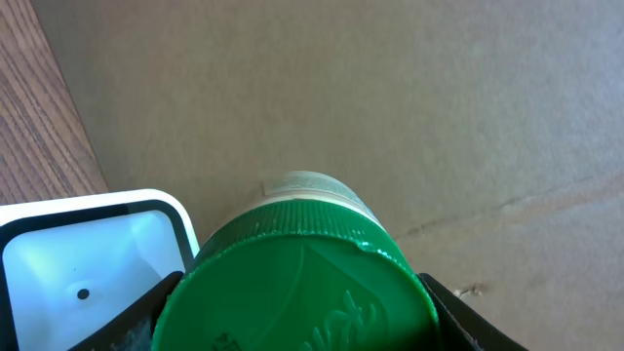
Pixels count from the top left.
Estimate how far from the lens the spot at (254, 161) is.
Estimated at 23.2 cm.
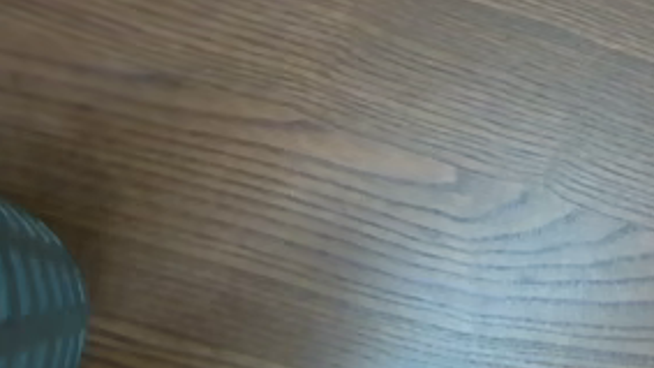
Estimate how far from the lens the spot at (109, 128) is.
Estimated at 39.5 cm.
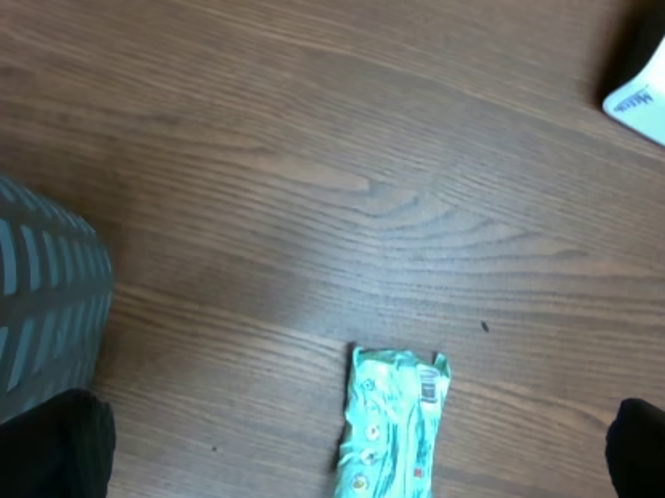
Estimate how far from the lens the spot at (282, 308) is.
Estimated at 38.7 cm.
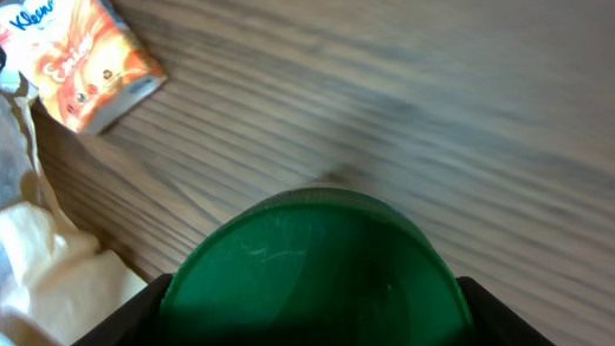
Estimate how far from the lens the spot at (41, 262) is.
Estimated at 16.6 cm.
